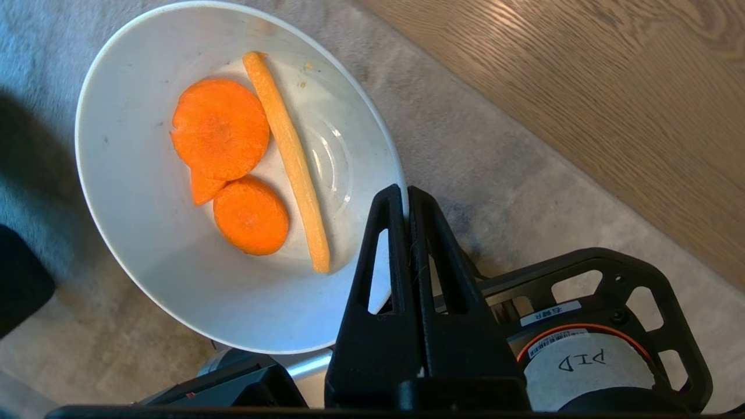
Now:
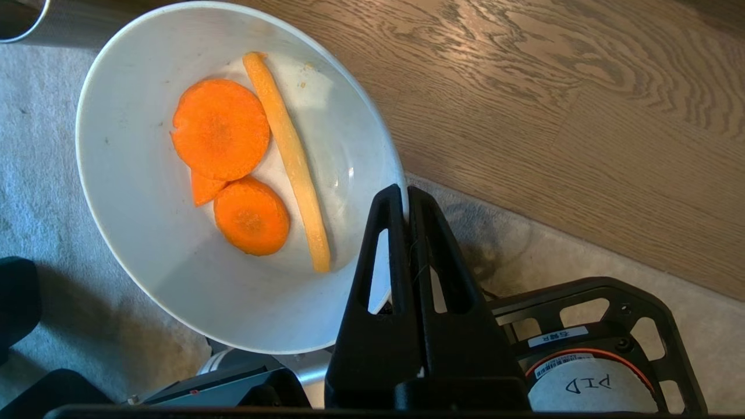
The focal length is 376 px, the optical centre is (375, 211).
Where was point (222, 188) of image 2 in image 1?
moved
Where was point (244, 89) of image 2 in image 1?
moved
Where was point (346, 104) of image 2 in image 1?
moved
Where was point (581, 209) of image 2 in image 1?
[623, 162]
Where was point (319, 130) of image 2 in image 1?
moved
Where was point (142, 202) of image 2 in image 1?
moved
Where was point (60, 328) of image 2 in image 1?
[9, 176]
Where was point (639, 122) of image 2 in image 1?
[712, 77]
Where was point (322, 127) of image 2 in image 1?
moved
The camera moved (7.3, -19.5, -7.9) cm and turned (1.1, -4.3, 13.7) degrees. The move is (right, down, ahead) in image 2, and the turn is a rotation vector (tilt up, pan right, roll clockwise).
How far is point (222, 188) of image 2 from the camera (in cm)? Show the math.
In image 1: it moved, so can't triangulate
Depth ≈ 16.3 cm
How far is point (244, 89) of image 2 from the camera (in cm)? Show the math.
In image 1: it moved, so can't triangulate
Depth ≈ 14.6 cm
